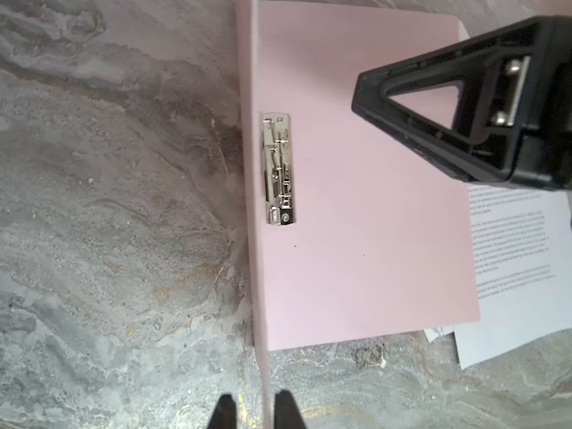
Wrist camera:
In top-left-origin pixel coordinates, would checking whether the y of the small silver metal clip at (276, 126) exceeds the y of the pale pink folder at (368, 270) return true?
No
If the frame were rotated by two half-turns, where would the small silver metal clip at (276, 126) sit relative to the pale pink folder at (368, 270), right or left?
Left
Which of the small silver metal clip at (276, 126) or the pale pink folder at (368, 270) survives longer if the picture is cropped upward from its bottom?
The small silver metal clip
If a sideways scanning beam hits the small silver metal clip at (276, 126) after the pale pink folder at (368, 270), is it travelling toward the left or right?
Left
